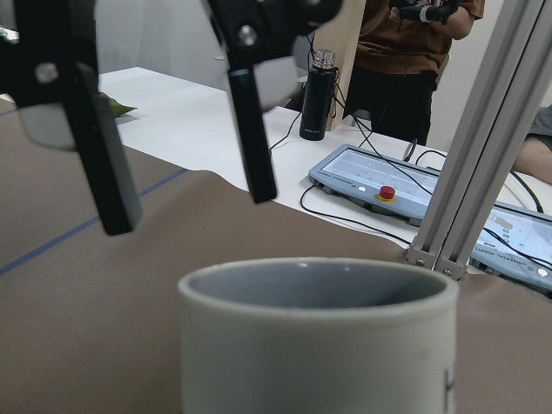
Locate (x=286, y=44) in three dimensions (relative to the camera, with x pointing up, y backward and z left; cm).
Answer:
(4.9, -12.2, -0.3)

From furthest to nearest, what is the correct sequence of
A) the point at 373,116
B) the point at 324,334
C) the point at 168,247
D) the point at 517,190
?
the point at 373,116 → the point at 517,190 → the point at 168,247 → the point at 324,334

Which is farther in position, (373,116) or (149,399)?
(373,116)

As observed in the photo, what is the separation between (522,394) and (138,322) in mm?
361

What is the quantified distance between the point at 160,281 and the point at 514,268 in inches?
21.86

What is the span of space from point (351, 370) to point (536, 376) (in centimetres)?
39.3

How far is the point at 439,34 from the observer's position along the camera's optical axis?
4.452ft

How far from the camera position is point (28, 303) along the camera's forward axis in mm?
389

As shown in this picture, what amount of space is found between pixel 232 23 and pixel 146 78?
1419 mm

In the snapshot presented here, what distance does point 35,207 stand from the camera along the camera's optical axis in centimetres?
52.3

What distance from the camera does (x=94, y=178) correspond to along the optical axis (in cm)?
11.0

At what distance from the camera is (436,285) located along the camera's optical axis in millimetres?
147

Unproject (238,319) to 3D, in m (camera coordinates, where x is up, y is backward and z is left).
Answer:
(-0.025, -0.091, 0.008)

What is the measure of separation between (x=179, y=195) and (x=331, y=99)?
2.026 ft

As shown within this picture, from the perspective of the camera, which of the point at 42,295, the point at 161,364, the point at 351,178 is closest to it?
the point at 161,364

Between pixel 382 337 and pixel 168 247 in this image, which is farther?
pixel 168 247

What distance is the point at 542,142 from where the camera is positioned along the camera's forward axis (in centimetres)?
107.2

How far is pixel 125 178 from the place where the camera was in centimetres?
11.7

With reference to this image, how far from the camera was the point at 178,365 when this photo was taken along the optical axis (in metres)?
0.350

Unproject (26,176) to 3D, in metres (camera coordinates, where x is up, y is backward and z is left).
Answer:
(0.045, -0.585, 0.362)

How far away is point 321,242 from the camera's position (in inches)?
20.68

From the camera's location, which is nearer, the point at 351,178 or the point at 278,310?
the point at 278,310

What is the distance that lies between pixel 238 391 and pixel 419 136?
1.461 meters
